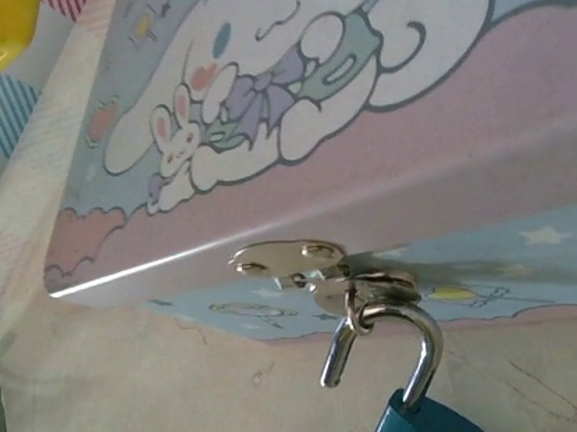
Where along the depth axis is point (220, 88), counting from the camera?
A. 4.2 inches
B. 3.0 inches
A.
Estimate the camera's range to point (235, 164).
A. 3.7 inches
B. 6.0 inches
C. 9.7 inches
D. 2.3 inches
A.
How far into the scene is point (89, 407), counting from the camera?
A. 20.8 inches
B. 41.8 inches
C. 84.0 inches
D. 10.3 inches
D.
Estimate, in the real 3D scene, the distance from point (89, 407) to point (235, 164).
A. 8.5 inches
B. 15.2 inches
A.
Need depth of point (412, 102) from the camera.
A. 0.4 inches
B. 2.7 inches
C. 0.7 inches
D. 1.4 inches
B.
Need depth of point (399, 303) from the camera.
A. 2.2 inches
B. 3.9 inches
B.
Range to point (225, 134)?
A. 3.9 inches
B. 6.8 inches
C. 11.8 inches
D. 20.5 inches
A.
